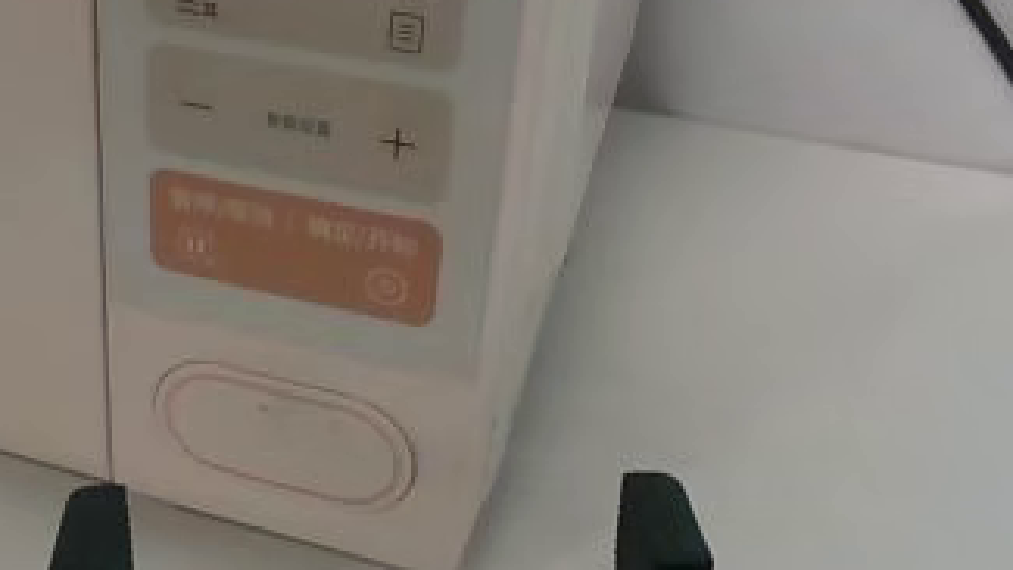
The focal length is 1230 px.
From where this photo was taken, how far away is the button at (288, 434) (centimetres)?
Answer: Maybe 25.7 cm.
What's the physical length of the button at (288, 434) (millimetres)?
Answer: Roughly 58 mm.
